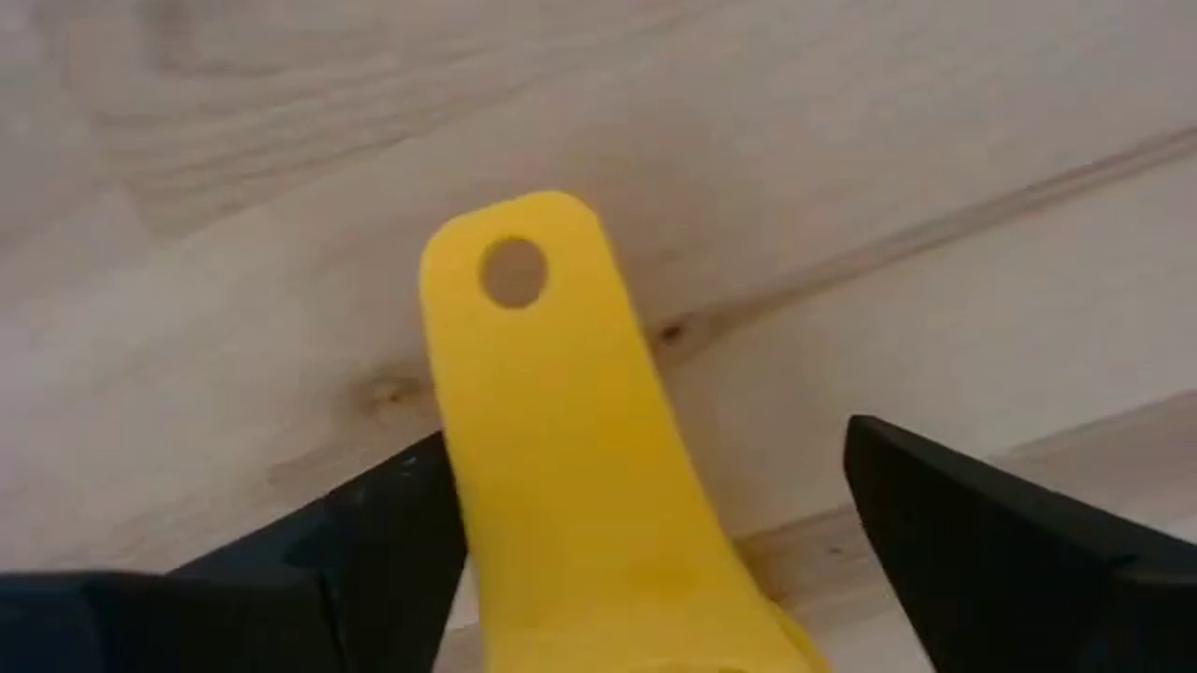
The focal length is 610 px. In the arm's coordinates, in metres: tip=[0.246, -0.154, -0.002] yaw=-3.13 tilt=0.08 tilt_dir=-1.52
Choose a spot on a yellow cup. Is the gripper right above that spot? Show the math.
Yellow cup: pixel (560, 449)
Spot straight below the gripper: (659, 448)
Offset right in the picture: about -0.016 m
Offset up in the picture: about 0.009 m
Picture right, in the arm's axes = (cos(yaw), sin(yaw)) = (cos(-3.13), sin(-3.13)) = (-1.000, -0.012)
Picture up, in the arm's axes = (-sin(yaw), cos(yaw)) = (0.012, -1.000)
Move = offset right * picture right + offset up * picture up = -0.016 * (-1.000, -0.012) + 0.009 * (0.012, -1.000) = (0.016, -0.009) m
Goal = tip + move = (0.246, -0.154) + (0.016, -0.009) = (0.262, -0.163) m
Distance to move = sqrt(0.016^2 + (-0.009)^2) = 0.018 m
Lined up (within 0.02 m)? 0.018 < 0.02, so yes
